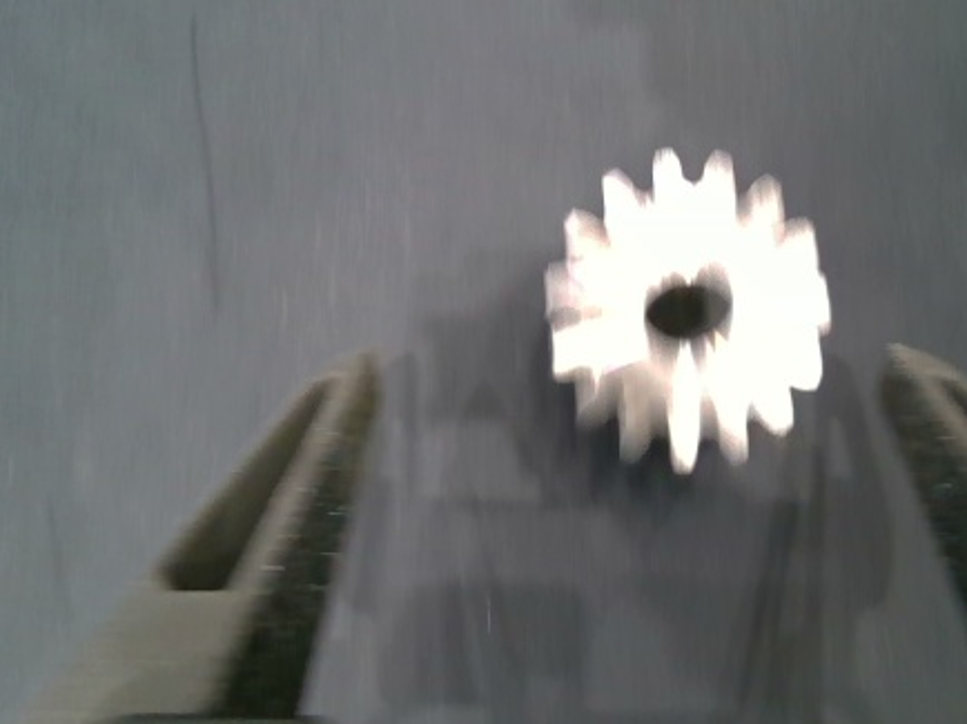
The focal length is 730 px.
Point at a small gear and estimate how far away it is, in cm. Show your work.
Pixel: (658, 266)
Opposite edges: (550, 323), (827, 295)
Span in pixels = √((827 − 550)² + (323 − 295)²) = 278 px
True span ≈ 5.4 cm
Distance = focal length × true span ÷ span in pixels = 730 × 5.4 ÷ 278 = 14.2 cm
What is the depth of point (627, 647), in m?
0.17
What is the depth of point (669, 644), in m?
0.17
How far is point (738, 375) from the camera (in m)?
0.13
